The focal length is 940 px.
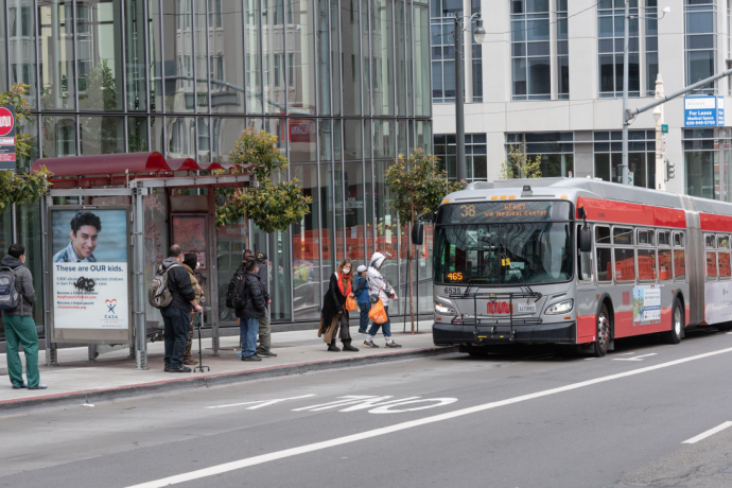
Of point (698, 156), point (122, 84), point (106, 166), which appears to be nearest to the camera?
point (106, 166)

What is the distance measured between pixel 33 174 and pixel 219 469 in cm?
786

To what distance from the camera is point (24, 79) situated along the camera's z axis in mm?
19281

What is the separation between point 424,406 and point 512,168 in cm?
4201

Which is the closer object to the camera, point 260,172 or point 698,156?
point 260,172

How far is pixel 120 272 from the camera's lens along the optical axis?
14.7 metres

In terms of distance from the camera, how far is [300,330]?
23.9 metres

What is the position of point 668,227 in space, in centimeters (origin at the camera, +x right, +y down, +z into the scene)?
(695, -38, 2152)

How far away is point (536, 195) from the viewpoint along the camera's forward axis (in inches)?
666

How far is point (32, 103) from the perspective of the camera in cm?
1939

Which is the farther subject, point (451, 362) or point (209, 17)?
point (209, 17)

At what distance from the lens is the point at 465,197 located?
57.5 feet

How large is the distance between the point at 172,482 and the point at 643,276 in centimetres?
1454

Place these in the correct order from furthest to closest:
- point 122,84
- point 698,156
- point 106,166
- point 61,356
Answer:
point 698,156 > point 122,84 > point 61,356 > point 106,166

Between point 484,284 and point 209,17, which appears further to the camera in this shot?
point 209,17

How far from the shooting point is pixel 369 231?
83.8 ft

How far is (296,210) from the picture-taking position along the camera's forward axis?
59.3ft

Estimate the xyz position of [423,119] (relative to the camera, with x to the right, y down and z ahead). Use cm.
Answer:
(170, -366, 2753)

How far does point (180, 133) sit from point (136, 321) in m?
7.94

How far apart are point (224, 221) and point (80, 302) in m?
3.98

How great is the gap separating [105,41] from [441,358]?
10.0 m

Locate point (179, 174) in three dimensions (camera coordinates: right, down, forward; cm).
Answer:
(-401, -150, 2022)

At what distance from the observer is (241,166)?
1606 cm
